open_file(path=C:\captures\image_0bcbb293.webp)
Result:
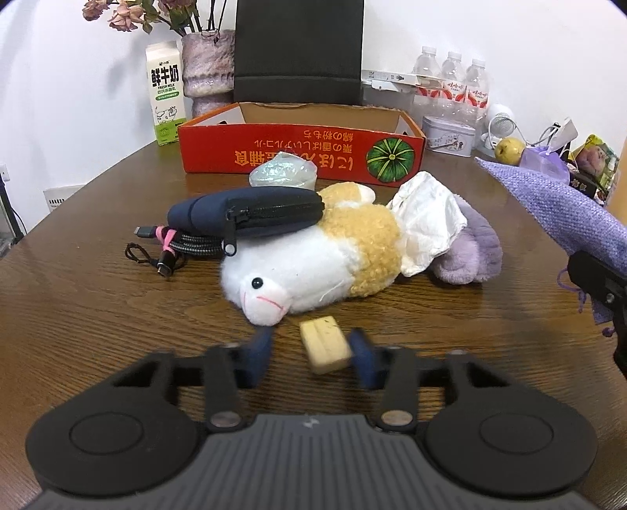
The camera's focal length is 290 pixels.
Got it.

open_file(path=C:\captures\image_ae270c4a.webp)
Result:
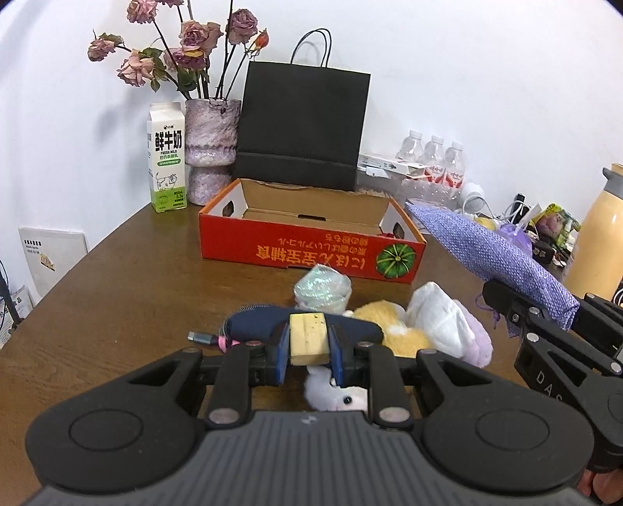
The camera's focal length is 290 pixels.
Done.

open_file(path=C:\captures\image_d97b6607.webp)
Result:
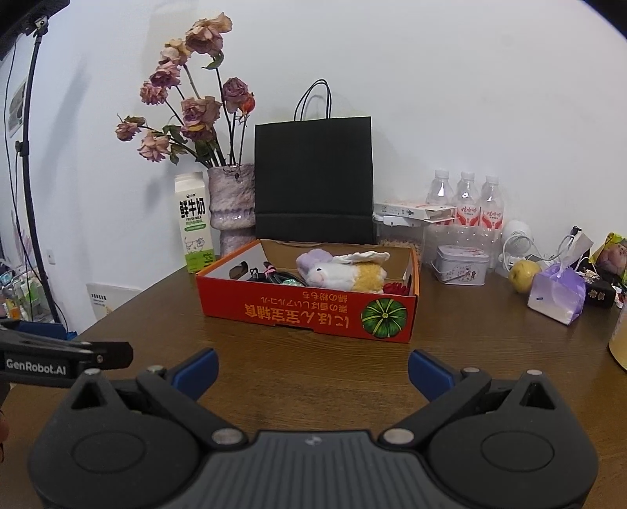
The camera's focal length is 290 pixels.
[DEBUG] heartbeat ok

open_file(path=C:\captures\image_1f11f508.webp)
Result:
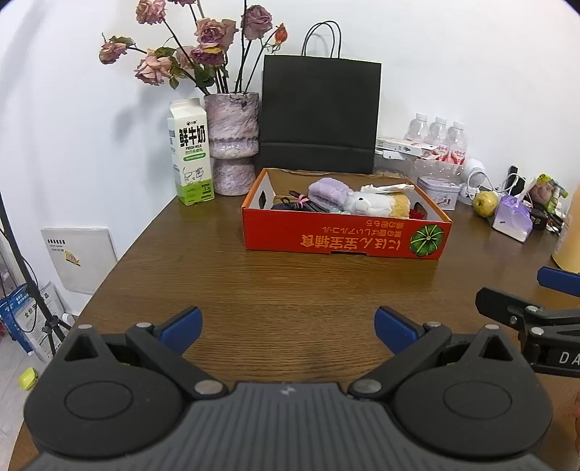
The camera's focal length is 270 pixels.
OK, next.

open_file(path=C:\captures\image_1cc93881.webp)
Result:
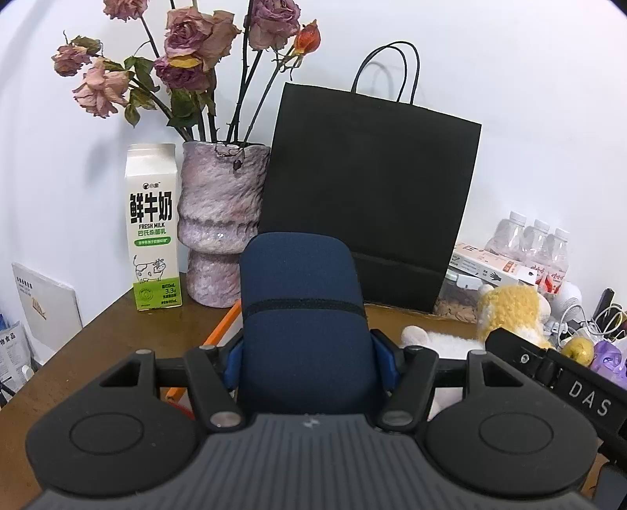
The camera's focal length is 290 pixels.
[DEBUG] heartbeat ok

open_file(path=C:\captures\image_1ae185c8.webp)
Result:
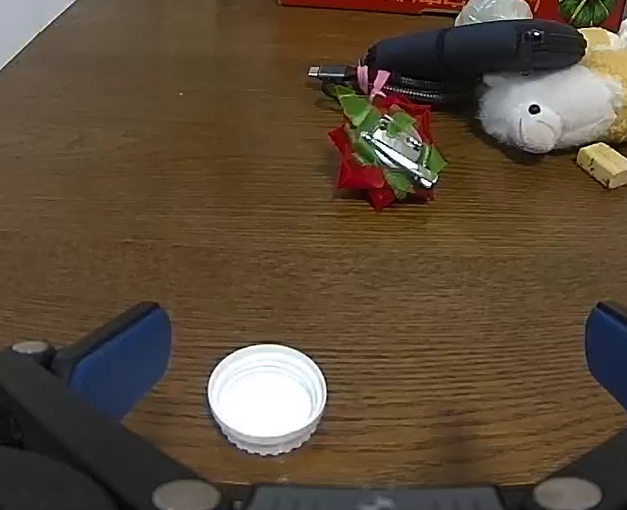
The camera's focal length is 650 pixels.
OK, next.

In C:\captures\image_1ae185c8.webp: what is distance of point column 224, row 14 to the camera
I'd say 55.3 centimeters.
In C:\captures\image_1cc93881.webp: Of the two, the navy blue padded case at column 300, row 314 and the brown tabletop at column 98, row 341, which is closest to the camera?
The nearer one is the navy blue padded case.
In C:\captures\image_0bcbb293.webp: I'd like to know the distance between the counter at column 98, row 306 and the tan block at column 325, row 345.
approx 17.6 centimeters
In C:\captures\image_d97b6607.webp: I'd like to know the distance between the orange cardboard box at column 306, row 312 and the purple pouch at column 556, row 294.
It comes to 43.3 centimeters.
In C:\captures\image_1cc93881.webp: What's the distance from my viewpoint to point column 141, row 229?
33.7 centimeters, roughly.
